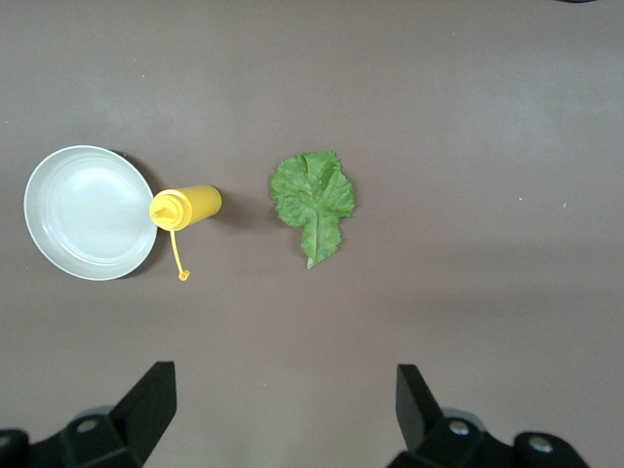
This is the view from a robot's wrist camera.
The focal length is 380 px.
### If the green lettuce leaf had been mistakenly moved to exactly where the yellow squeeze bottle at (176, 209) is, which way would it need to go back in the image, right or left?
right

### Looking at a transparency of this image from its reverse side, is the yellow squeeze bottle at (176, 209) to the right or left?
right

